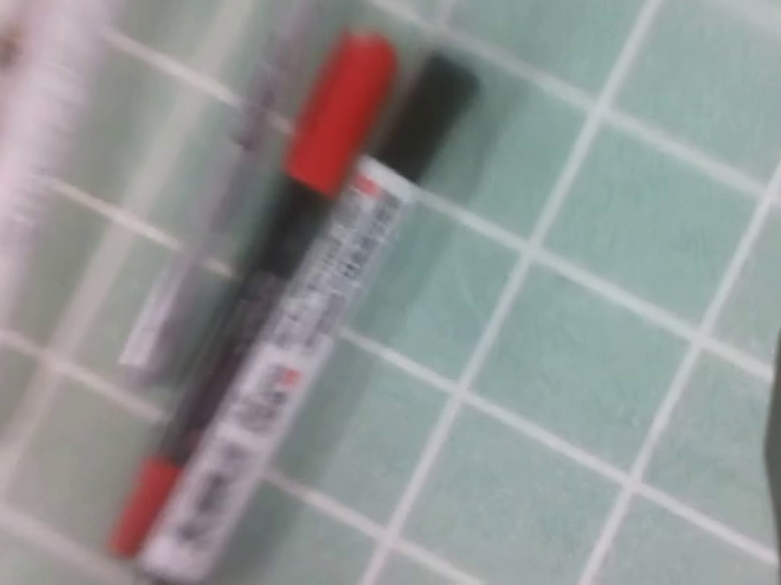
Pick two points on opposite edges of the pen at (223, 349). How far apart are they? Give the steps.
True span ≈ 15.5 cm
Opposite edges: (122, 555), (377, 37)
Span in pixels = √((377 - 122)² + (555 - 37)²) = 577 px
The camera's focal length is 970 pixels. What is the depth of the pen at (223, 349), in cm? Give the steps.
Depth = focal length · true span / span in pixels = 970 · 15.5 / 577 = 26.1 cm
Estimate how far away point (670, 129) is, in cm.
27.0
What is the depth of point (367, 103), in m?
0.269
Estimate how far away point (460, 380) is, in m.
0.265
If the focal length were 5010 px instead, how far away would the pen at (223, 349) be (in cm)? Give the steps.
Depth = focal length · true span / span in pixels = 5010 · 15.5 / 577 = 134.6 cm
